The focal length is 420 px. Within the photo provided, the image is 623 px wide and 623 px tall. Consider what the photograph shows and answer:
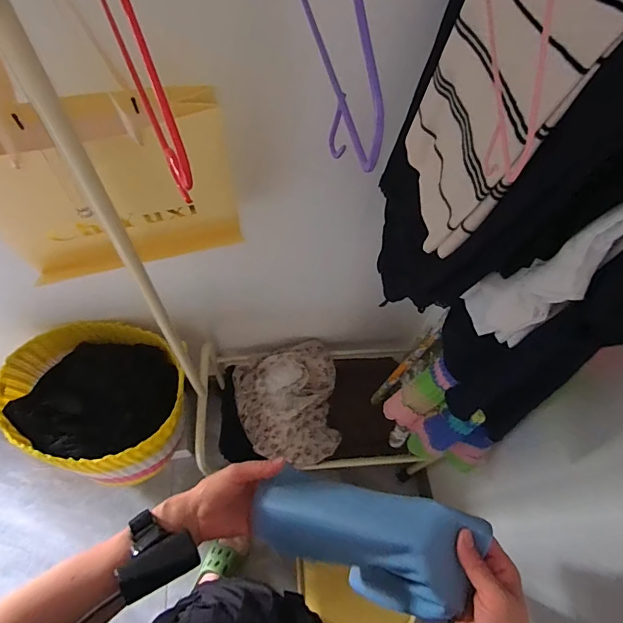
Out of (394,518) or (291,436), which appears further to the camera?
(291,436)

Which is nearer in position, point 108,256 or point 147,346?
point 108,256

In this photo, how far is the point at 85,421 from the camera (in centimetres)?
100.6

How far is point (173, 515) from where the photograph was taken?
0.445 metres

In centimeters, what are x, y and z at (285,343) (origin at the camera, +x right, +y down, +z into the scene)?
(-8.0, 9.7, 129.2)

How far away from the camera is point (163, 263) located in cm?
101.5

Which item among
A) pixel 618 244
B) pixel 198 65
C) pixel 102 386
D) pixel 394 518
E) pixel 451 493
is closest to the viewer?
pixel 618 244

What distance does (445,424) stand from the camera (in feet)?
2.837

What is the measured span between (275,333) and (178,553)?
0.890 m

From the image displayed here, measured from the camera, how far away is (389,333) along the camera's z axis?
4.241 ft

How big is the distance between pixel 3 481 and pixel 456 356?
145.4 centimetres

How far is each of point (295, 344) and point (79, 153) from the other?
3.049ft

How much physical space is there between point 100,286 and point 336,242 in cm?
71.2

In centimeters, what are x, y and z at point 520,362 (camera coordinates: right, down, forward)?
(27.3, 6.5, 55.4)

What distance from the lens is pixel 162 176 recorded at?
54.1 cm

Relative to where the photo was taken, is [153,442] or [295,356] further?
[295,356]

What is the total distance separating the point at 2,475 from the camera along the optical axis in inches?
52.81

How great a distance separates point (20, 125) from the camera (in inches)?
18.38

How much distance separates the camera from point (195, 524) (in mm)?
446

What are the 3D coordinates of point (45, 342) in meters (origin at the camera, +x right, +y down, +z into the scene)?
(-0.670, 0.078, 1.046)

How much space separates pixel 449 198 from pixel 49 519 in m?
1.492

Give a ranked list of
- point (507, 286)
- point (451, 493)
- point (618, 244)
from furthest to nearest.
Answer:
point (451, 493), point (507, 286), point (618, 244)

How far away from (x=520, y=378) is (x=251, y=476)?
14.76 inches
